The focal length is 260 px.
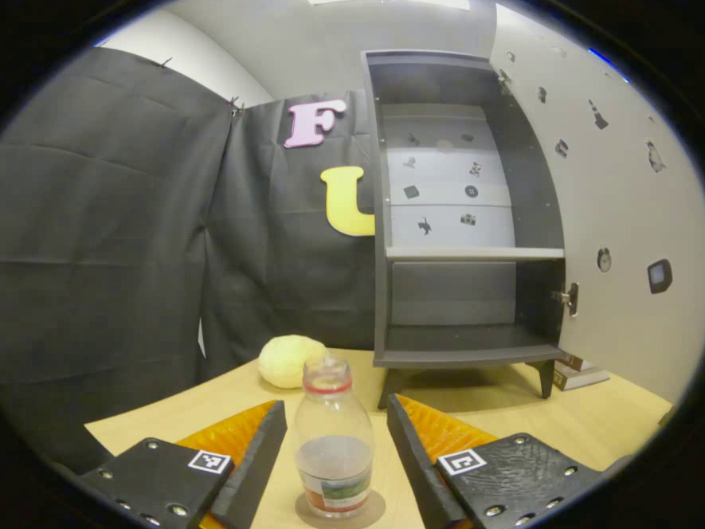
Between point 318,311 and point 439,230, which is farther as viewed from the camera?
point 318,311

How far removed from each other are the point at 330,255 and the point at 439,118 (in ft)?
2.259

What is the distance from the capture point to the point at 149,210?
0.692 metres

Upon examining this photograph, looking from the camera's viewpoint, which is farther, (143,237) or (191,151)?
(191,151)

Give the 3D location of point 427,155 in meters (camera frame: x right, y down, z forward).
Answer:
(0.239, -0.387, 0.709)

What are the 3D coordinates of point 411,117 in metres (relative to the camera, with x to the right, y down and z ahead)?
(0.214, -0.583, 0.736)

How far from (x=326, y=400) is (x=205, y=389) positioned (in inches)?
20.64

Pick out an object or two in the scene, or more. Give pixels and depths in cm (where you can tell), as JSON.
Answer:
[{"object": "table", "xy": [546, 419]}, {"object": "cabinet", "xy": [465, 223], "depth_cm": 66.9}, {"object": "coaster", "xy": [340, 524]}, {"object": "bottle", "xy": [334, 446]}]

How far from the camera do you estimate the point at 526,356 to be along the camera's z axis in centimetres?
34.5

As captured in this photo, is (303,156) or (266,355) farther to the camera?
(303,156)

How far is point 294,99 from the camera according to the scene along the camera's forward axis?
3.523ft

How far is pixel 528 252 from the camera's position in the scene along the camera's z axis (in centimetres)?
38.0

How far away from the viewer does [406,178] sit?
714mm

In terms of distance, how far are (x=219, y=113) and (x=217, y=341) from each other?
1.329 metres

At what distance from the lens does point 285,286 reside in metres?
0.922

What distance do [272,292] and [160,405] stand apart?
25.07 inches

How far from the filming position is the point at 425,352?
428 mm

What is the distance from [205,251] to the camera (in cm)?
96.0
